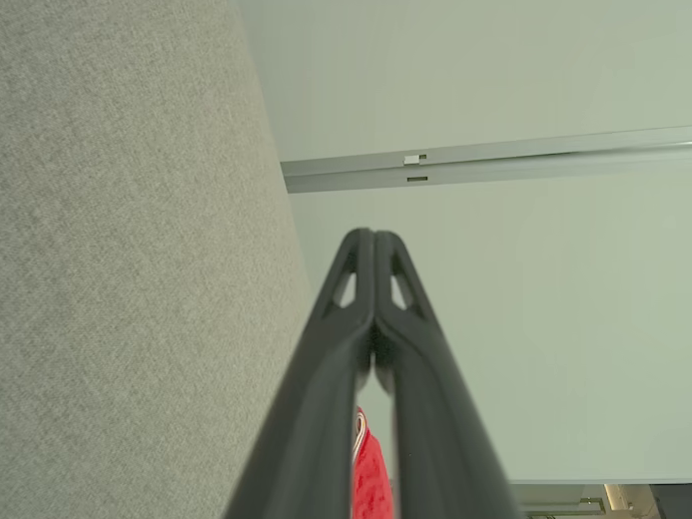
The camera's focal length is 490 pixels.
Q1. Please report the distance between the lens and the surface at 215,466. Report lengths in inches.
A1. roughly 11.6 in

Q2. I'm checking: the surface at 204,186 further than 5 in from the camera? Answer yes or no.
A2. yes

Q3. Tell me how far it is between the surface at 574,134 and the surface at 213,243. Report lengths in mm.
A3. roughly 633 mm

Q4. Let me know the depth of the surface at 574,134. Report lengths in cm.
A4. roughly 72.8 cm

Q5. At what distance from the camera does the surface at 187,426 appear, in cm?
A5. roughly 26.9 cm

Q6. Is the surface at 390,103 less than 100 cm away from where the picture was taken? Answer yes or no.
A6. yes

